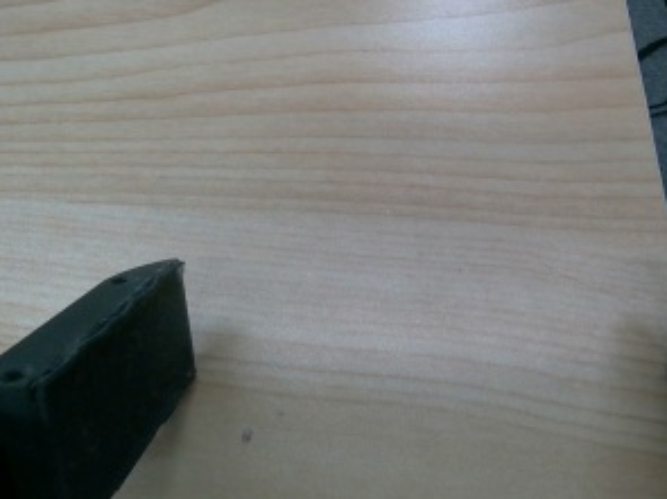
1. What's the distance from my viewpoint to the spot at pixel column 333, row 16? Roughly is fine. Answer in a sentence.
The estimated depth of the spot at pixel column 333, row 16 from the camera is 16 cm.
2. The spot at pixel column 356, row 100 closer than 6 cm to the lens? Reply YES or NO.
NO
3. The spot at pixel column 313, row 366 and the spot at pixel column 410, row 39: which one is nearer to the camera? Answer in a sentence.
Between the spot at pixel column 313, row 366 and the spot at pixel column 410, row 39, the one more in the foreground is the spot at pixel column 313, row 366.
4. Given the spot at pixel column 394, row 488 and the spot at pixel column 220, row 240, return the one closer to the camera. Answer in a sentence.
Comparing the spot at pixel column 394, row 488 with the spot at pixel column 220, row 240, the nearer to the camera is the spot at pixel column 394, row 488.
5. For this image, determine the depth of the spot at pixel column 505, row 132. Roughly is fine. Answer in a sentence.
The scene depth at the spot at pixel column 505, row 132 is 13 cm.
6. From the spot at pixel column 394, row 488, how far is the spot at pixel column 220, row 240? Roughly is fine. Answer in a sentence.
In the real scene, the spot at pixel column 394, row 488 and the spot at pixel column 220, row 240 are separated by 7 cm, point to point.
